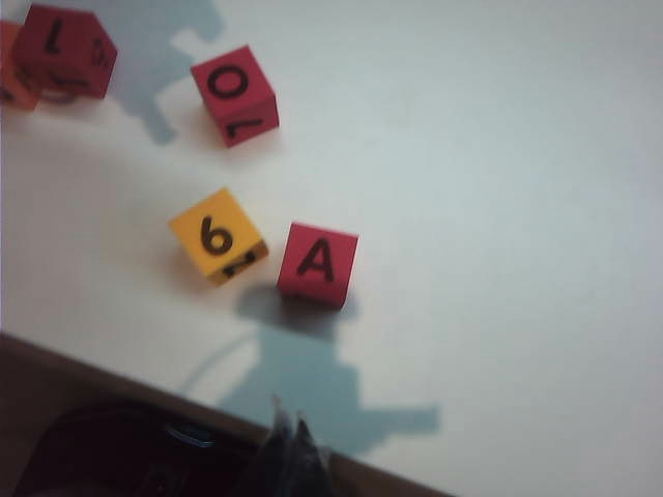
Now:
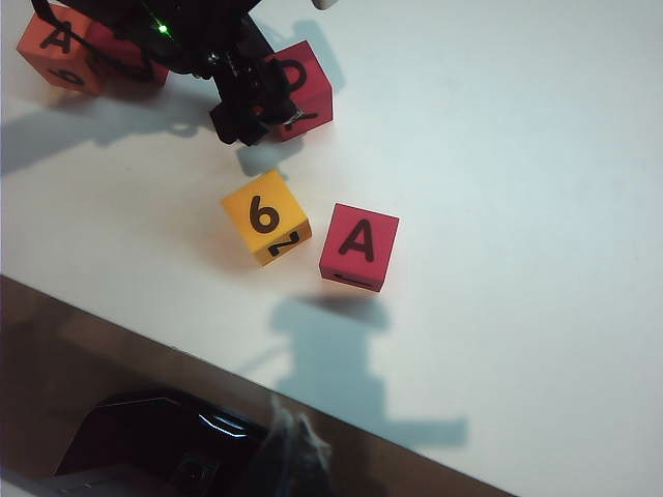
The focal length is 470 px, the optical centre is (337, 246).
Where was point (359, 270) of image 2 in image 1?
[320, 291]
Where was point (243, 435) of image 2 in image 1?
[211, 443]
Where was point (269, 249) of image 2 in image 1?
[224, 270]
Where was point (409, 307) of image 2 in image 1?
[371, 322]
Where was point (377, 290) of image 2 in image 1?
[339, 308]
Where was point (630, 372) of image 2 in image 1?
[587, 375]
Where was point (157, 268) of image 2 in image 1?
[105, 295]
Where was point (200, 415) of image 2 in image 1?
[167, 425]
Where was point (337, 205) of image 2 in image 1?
[293, 224]
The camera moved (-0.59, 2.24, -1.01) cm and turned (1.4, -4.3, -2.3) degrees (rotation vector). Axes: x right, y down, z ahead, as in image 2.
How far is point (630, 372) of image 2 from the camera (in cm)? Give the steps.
Same point in image 1: (587, 375)
Lens distortion: small
Without the rotation = (587, 375) rotated by (-1.4, 4.3, 2.3) degrees = (630, 405)
Disparity in y = 405 − 372 = 33 px
Pixels from centre = 405 − 246 = 159 px
Depth = (focal length × move down − pixels from centre × move ahead) ÷ disparity = (470 × 2.24 − 159 × (-1.01)) ÷ 33 = (1052.8 − (-160.59)) ÷ 33 = 1213.39 ÷ 33 = 36.8 cm
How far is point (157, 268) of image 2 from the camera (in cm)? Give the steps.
Same point in image 1: (105, 295)
Lens distortion: small
Without the rotation = (105, 295) rotated by (-1.4, 4.3, 2.3) degrees = (145, 296)
Disparity in y = 296 − 268 = 28 px
Pixels from centre = 296 − 246 = 50 px
Depth = (focal length × move down − pixels from centre × move ahead) ÷ disparity = (470 × 2.24 − 50 × (-1.01)) ÷ 28 = (1052.8 − (-50.5)) ÷ 28 = 1103.3 ÷ 28 = 39.4 cm
